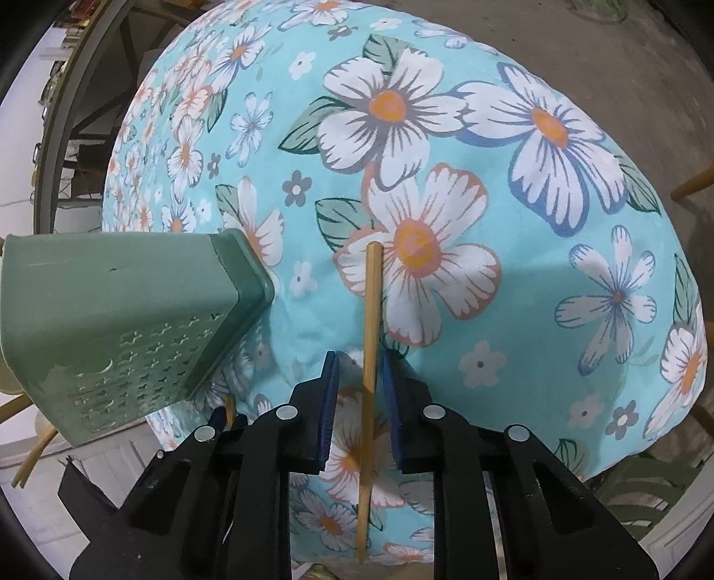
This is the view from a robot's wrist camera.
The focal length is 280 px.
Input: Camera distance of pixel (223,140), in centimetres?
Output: Roughly 14.1 centimetres.
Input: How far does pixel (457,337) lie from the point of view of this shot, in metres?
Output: Roughly 0.099 metres.
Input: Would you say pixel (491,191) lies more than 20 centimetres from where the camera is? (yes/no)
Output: No.
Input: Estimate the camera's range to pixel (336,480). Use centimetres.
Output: Roughly 13.4 centimetres.
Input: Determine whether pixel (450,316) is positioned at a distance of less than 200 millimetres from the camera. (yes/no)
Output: Yes.
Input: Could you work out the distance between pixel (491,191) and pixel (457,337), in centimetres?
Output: Roughly 5.6 centimetres.
